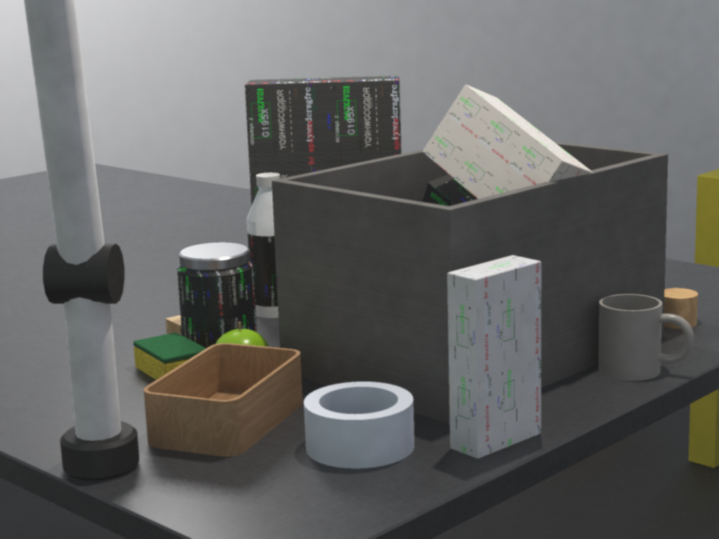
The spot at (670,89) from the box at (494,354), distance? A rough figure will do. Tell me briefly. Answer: roughly 4.0 m
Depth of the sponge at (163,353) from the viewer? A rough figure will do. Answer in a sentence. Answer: Its depth is about 1.5 m.
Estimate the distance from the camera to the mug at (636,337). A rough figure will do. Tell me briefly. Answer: 1.4 m from the camera.
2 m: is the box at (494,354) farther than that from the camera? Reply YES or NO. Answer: NO.
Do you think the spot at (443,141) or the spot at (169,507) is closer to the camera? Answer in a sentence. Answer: Pretty sure it's the spot at (169,507).
